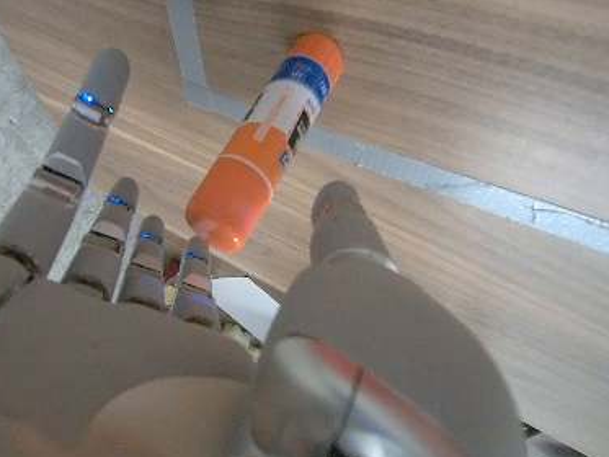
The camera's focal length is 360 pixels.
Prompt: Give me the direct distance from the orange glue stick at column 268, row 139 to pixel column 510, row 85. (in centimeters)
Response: around 9.7 centimeters

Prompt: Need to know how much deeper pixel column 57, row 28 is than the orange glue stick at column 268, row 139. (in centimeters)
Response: around 10.0 centimeters

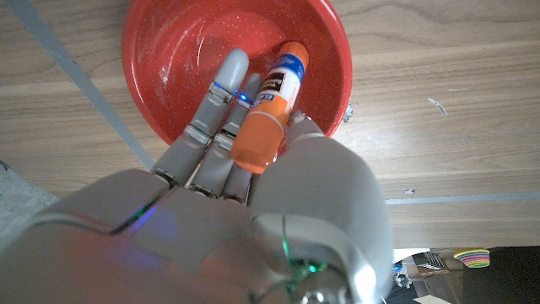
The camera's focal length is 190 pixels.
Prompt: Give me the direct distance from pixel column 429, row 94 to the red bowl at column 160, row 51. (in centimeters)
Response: around 25.9 centimeters

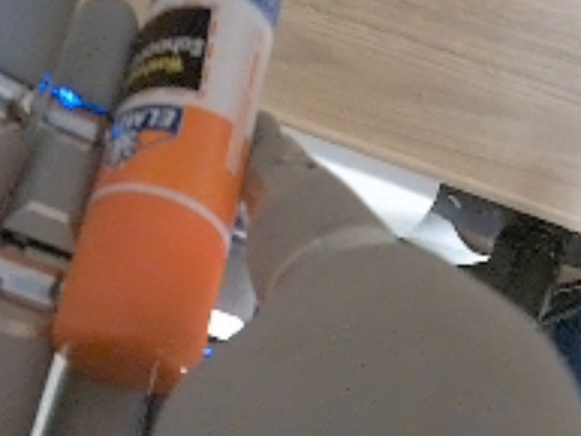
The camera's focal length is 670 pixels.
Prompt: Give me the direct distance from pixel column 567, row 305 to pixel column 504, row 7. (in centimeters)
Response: around 27.8 centimeters

